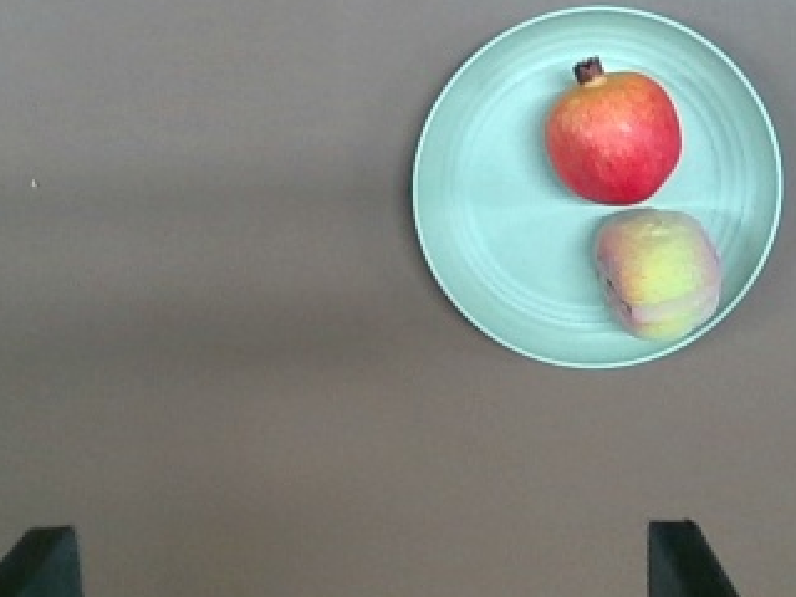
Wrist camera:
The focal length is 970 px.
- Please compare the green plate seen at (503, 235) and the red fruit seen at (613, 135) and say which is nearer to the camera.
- That's the red fruit.
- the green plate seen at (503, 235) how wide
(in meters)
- Somewhere near 0.226m.
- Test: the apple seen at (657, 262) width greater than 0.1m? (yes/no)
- No
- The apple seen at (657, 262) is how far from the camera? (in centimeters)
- 54.9cm.
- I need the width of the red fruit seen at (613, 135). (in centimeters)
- 7.6cm wide.
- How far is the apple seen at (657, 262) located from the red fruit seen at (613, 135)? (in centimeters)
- Around 7.9cm, point to point.
